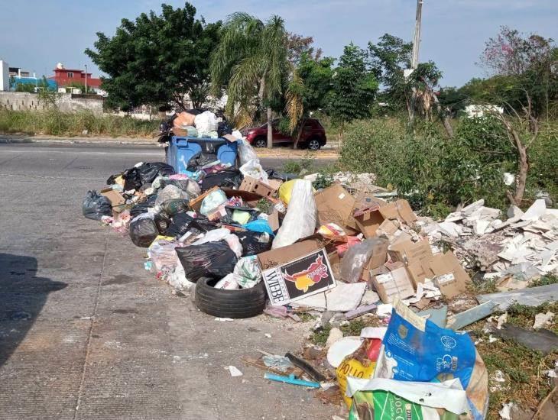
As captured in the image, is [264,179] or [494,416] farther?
[264,179]

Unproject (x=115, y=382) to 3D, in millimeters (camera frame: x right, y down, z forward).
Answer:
(-1138, 1197, 3930)

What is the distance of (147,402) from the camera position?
12.2ft

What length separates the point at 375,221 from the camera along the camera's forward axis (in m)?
6.97

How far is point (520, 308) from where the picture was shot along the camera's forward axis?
4684 millimetres

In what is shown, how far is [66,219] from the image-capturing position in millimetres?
8984

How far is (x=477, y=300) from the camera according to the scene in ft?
16.9

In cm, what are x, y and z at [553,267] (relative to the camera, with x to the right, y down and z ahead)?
(268, 56, 552)

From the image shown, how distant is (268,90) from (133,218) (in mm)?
13614

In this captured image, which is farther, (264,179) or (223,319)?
(264,179)

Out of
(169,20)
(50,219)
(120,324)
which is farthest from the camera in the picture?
(169,20)

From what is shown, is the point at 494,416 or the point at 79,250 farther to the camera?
the point at 79,250

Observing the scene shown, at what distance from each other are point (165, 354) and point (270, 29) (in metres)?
17.6

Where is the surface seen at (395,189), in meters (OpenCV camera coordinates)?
(1.77, -0.31, 8.61)

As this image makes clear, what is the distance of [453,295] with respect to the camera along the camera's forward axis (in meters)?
5.42

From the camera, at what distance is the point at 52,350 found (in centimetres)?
437

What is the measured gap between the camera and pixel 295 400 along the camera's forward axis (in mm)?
3838

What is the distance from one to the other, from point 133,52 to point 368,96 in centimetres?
1208

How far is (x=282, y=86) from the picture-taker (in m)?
21.3

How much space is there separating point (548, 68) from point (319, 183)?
12451 mm

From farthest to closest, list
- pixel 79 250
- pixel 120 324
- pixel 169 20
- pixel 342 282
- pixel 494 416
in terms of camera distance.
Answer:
pixel 169 20
pixel 79 250
pixel 342 282
pixel 120 324
pixel 494 416

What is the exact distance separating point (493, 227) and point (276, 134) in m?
17.1

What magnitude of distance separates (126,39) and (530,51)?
17.9 metres
